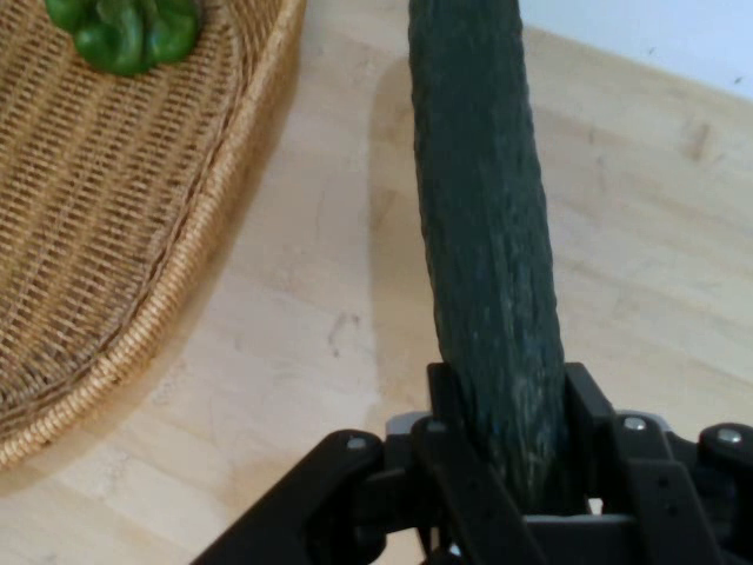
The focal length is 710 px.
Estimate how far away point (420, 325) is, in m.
0.324
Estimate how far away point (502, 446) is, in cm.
15.2
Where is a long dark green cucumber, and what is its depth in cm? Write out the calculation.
Pixel: (477, 161)
Endpoints: (429, 263), (549, 249)
Size in the image = sqrt((549 - 429)**2 + (263 - 249)**2) = 121 px
Real size ~ 2.9 cm
Depth = focal length * real size / size in the image = 710 * 2.9 / 121 = 17.0 cm
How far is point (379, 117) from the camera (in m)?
0.363
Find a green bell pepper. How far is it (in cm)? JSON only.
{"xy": [121, 35], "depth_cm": 34.6}
